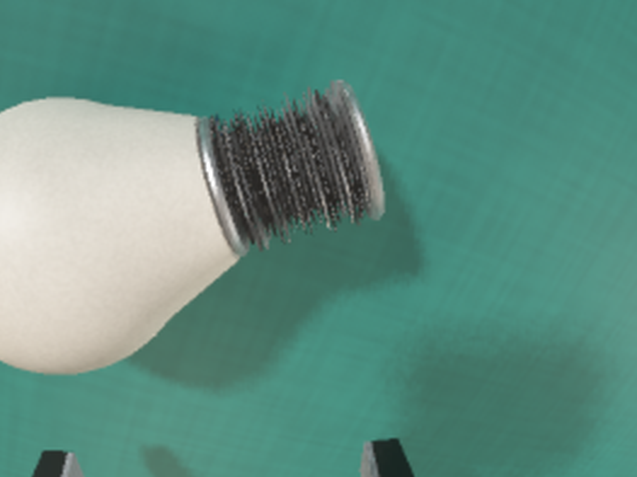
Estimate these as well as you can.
estimated 3D distance, the bulb at column 127, row 216 to the spot at column 190, row 110: 43 mm
Euclidean the spot at column 621, row 357–the spot at column 381, row 347: 88 mm
foreground pick, the spot at column 599, row 163 vs the bulb at column 127, row 216: The bulb at column 127, row 216
less depth (the spot at column 488, row 272 vs the spot at column 621, row 357): The spot at column 488, row 272
